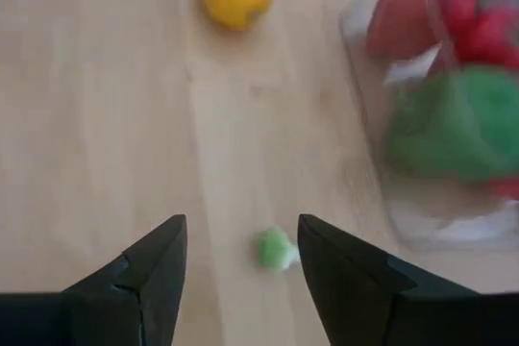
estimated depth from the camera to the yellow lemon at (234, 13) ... 23 centimeters
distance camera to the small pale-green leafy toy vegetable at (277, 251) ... 20 centimeters
